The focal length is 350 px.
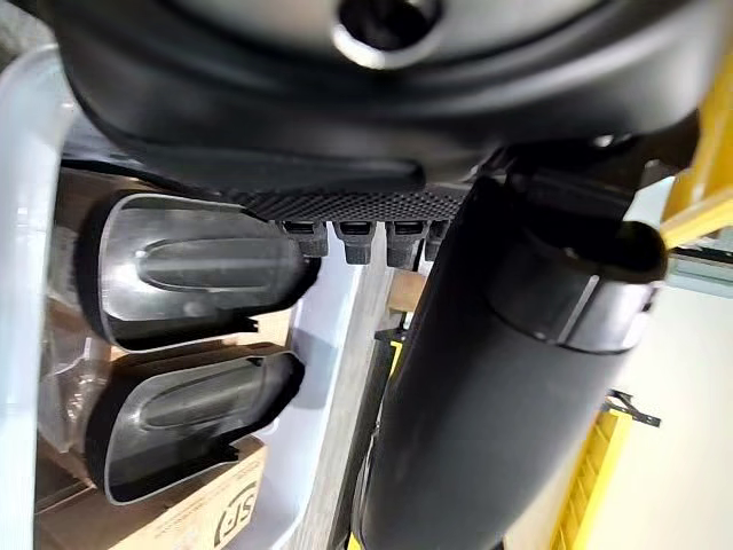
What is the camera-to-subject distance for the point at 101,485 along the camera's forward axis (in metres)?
0.325

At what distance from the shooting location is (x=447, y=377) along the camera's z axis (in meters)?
0.066

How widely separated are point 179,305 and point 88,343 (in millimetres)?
80

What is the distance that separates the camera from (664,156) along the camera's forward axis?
2.18 inches

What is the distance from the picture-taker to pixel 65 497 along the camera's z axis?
32.5cm

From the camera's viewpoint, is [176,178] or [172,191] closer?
[176,178]

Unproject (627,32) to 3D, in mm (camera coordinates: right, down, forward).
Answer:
(26, -28, 37)

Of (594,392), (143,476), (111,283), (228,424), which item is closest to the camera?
(594,392)

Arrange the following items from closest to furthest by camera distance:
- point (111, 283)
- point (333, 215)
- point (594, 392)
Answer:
1. point (594, 392)
2. point (333, 215)
3. point (111, 283)

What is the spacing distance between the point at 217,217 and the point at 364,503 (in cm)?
32.9

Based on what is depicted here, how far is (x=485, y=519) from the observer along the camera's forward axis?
76 mm

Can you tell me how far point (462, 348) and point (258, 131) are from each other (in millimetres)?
49

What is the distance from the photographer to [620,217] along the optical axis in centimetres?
5.4

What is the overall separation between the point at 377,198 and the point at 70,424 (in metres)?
0.412

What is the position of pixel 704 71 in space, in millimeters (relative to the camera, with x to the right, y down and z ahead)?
(40, -27, 43)

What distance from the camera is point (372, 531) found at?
0.298 feet

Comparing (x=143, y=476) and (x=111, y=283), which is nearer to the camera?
(x=111, y=283)

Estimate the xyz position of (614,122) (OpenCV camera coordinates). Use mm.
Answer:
(32, -23, 48)

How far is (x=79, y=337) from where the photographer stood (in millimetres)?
323

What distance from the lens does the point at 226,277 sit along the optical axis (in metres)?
0.389

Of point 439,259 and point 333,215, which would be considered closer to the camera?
point 439,259

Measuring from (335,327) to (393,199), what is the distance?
0.502 metres
